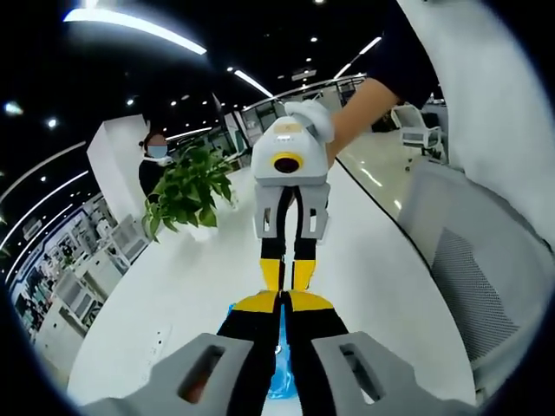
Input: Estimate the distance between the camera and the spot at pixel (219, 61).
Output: 258.4 centimeters
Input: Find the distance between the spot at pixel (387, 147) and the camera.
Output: 339.1 centimeters
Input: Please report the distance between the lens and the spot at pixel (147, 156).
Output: 116.1 centimeters
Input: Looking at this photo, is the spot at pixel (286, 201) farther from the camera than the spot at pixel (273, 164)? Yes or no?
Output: yes
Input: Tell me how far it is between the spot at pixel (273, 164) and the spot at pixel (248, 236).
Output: 46.1 centimeters
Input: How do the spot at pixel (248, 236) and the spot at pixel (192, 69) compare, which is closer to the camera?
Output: the spot at pixel (248, 236)
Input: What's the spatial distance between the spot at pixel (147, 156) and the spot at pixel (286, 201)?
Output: 151.1 centimeters
